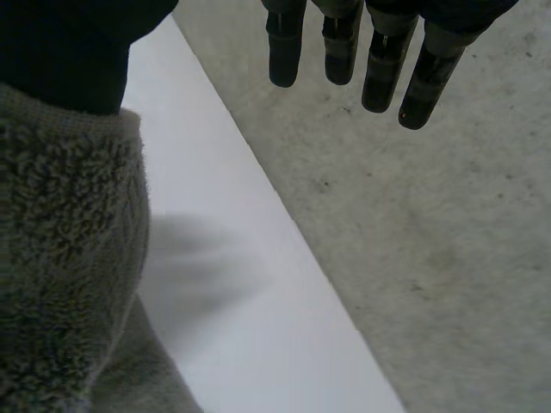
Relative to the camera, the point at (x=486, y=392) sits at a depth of 0.443 m.
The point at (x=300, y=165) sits 0.553 m from the camera.
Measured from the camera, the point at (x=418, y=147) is 0.483 m away.
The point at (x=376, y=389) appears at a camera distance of 0.457 m.
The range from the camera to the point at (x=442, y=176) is 0.470 m.
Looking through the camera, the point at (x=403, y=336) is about 0.485 m away.
